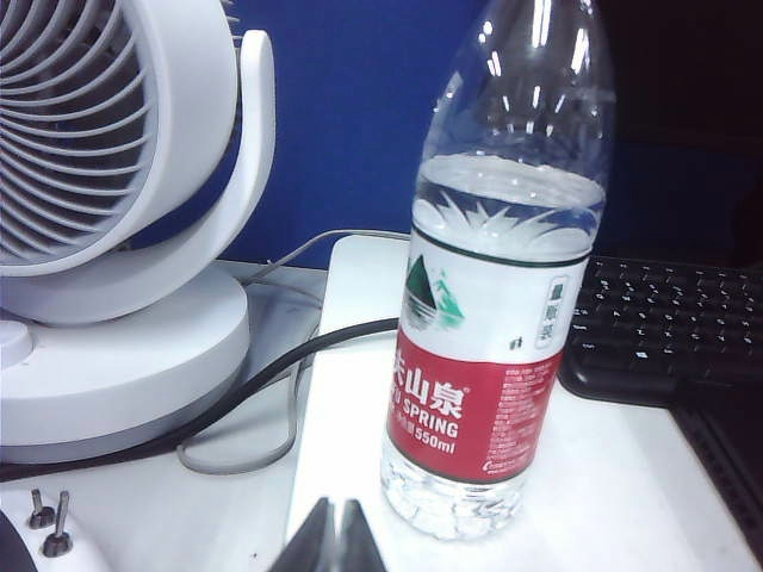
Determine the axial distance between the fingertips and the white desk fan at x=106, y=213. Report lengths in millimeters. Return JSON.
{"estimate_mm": 183}
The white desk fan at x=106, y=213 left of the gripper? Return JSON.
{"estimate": true}
